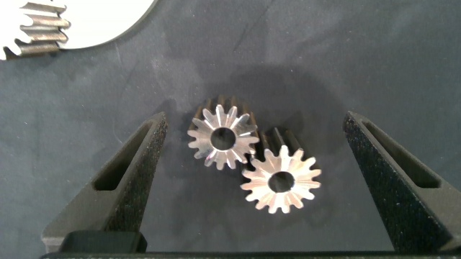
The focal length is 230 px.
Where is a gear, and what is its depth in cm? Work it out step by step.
Location: (280, 179)
Opposite edges: (267, 205), (298, 145)
Apparent size = √((298 - 267)² + (205 - 145)²) = 68 px
Actual size ≈ 4.4 cm
Depth = focal length × actual size / apparent size = 230 × 4.4 / 68 = 14.9 cm
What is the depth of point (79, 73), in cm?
14.6
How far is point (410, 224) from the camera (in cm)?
7.6
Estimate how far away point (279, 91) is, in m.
0.153
